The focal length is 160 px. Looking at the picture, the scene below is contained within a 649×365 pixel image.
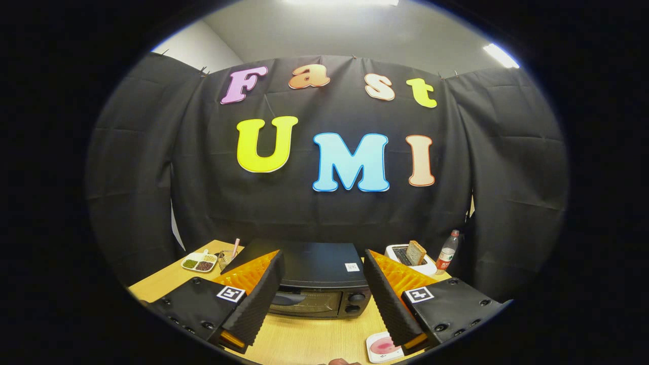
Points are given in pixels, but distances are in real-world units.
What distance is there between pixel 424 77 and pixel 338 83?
634 mm

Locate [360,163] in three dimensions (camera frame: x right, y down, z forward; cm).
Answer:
(13.7, -10.9, 70.9)

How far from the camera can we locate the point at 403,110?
2.338 feet

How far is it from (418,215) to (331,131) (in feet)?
2.11

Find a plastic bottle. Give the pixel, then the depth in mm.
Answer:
(446, 252), 456 mm

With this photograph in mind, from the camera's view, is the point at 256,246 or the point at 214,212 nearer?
the point at 256,246

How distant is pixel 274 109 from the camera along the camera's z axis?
0.69 metres

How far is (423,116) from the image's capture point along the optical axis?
0.72 metres

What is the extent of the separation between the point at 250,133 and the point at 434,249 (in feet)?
4.11

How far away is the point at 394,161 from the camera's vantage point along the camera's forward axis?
718 millimetres

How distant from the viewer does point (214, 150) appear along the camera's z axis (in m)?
0.68

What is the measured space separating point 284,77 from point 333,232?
97.9 cm

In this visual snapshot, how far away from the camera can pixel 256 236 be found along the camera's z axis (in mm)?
704

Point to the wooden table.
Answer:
(309,339)

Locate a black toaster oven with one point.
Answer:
(317, 281)

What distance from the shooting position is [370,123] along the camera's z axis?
0.71 meters

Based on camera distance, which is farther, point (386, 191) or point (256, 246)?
point (386, 191)

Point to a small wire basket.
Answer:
[227, 257]

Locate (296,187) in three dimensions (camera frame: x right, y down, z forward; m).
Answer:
(-0.141, 0.011, 0.706)

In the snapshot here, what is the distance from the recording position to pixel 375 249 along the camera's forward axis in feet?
2.41

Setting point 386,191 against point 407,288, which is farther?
point 386,191
